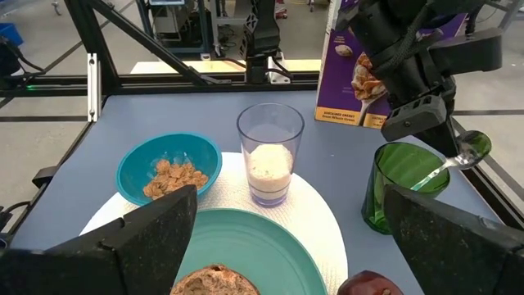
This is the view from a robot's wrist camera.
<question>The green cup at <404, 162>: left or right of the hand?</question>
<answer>right</answer>
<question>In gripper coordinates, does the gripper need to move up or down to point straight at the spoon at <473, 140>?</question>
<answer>Move the gripper down.</answer>
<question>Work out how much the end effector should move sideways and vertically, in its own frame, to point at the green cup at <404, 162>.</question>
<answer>It's 184 mm right and 90 mm down.</answer>
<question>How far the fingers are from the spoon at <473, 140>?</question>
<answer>About 300 mm from the spoon at <473, 140>.</answer>
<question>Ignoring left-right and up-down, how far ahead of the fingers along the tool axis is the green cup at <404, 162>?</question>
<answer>Roughly 238 mm.</answer>
